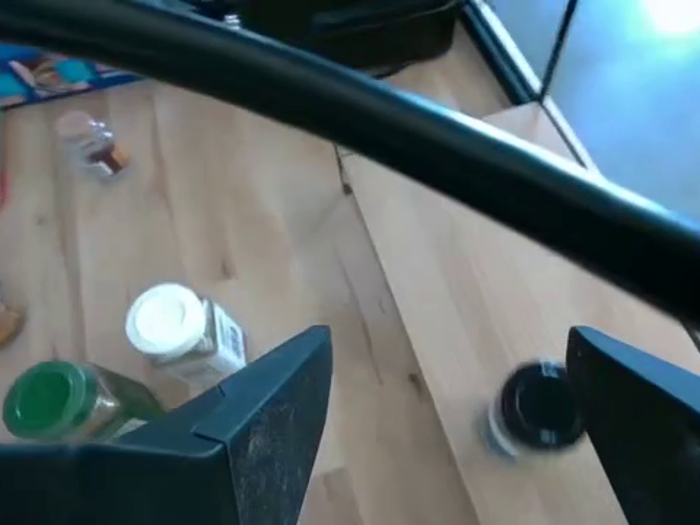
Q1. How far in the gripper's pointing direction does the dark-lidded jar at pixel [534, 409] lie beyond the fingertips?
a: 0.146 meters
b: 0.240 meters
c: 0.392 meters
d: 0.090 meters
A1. d

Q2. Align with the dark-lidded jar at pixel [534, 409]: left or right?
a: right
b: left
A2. a

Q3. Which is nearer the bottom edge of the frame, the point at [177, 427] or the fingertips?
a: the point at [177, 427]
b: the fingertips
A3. a

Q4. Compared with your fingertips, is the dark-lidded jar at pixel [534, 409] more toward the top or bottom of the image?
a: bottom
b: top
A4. a

